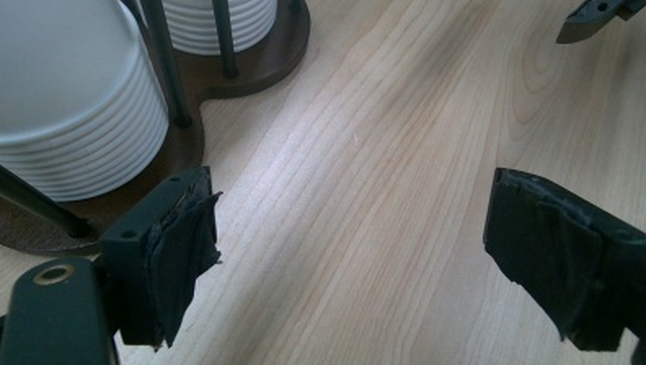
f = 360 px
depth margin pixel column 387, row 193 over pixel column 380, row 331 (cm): 3.0
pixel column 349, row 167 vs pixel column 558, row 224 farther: pixel column 349, row 167
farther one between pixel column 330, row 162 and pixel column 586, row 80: pixel column 586, row 80
